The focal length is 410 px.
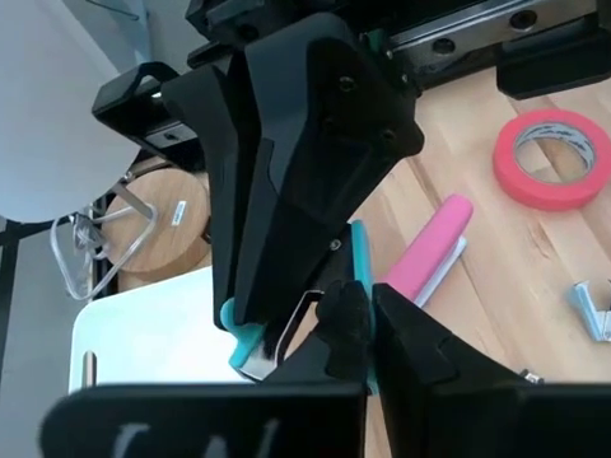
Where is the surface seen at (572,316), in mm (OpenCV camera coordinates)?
(253, 83, 371)

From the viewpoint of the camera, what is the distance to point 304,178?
117 mm

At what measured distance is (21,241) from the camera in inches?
69.19

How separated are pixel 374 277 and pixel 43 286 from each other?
5.241 ft

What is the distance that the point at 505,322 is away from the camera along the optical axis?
384 mm

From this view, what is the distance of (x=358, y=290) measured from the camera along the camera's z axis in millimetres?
99

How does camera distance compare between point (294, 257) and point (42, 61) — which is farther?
point (42, 61)

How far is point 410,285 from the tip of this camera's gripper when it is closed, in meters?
0.264

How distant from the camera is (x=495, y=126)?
0.485 metres

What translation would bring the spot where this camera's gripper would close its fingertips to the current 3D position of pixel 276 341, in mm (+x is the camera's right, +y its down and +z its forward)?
(-26, 13, 14)

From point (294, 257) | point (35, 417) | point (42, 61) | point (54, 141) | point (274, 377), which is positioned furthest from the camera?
point (35, 417)

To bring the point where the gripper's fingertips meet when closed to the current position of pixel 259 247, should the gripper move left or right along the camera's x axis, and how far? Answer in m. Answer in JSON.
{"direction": "left", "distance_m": 0.030}

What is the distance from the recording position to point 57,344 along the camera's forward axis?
4.886 ft

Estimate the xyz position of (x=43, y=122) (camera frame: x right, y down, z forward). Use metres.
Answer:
(-0.180, -0.073, 0.296)

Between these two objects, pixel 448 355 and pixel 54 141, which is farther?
pixel 54 141

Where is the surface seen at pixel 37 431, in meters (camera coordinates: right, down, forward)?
(-0.856, 0.652, 1.362)

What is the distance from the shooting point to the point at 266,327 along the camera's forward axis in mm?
120

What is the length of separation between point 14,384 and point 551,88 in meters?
1.805

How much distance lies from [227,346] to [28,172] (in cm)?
23.5

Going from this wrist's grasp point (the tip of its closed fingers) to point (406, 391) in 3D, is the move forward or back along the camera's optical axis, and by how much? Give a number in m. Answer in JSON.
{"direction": "back", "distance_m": 0.038}

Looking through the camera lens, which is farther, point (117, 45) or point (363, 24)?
point (117, 45)

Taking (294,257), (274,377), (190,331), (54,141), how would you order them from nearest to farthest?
(274,377)
(294,257)
(54,141)
(190,331)

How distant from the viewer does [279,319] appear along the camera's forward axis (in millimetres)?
122

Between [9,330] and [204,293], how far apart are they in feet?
5.042

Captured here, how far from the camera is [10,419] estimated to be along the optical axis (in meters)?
1.402

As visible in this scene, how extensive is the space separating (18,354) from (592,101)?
5.940 ft

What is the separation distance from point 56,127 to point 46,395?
1442mm
